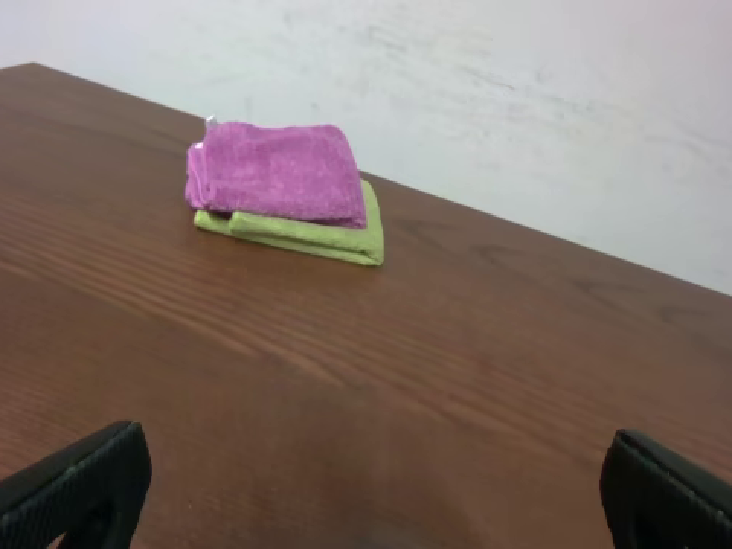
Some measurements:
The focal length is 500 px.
Has the surface at (89, 494) got more than 4 cm of space between it and the camera?
Yes
Q: distance between the surface at (89, 494) and the surface at (598, 398)?
It comes to 38.5 cm.
As seen in the photo, which lies farther from the camera: the surface at (598, 398) or the surface at (238, 171)?
The surface at (238, 171) lies farther out.
Which one's further back, the surface at (258, 327) or the surface at (118, 110)?
The surface at (118, 110) is further.
camera to the surface at (383, 508) distance pls
26.6 cm from the camera.
